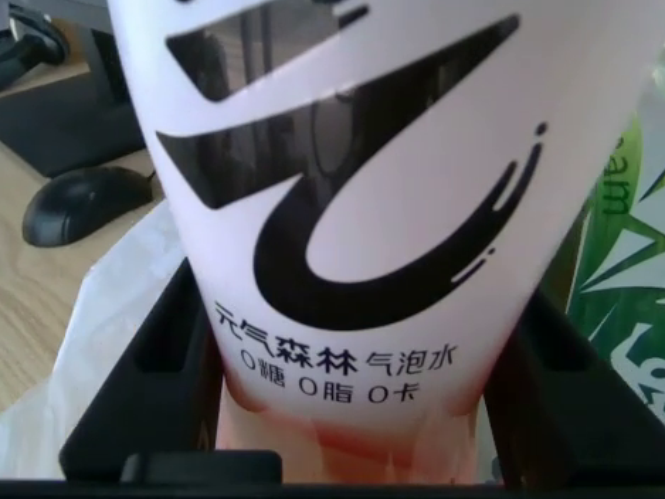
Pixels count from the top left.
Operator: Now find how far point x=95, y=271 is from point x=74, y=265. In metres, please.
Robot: 0.113 m
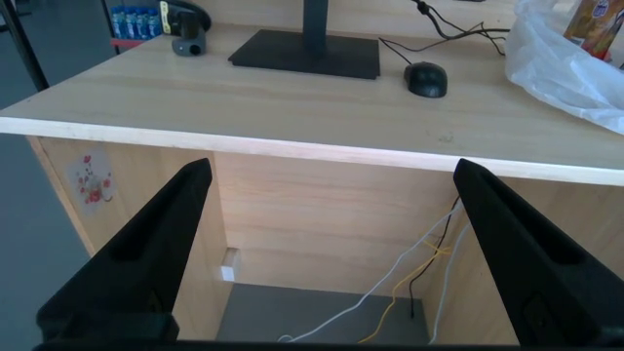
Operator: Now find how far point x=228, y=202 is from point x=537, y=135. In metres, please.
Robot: 0.810 m
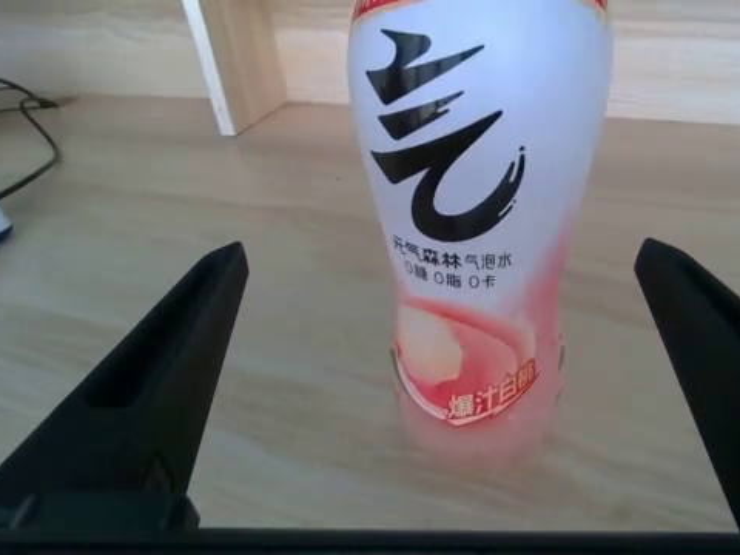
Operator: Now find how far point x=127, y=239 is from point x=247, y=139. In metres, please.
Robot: 0.181 m
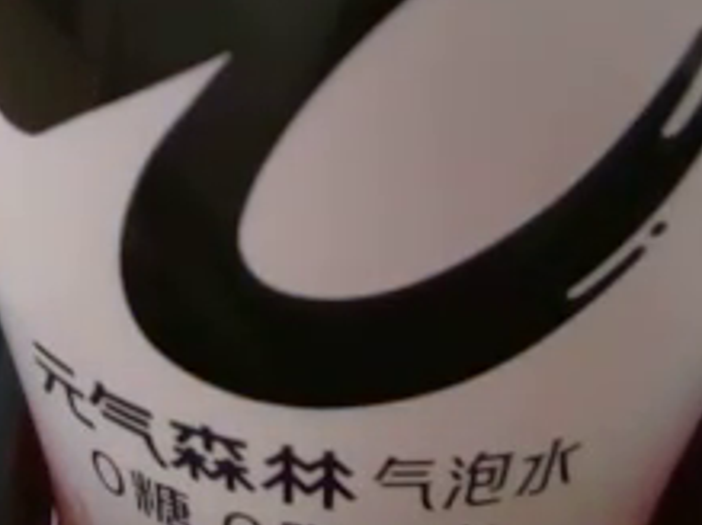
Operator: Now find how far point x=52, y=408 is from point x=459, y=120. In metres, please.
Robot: 0.041 m
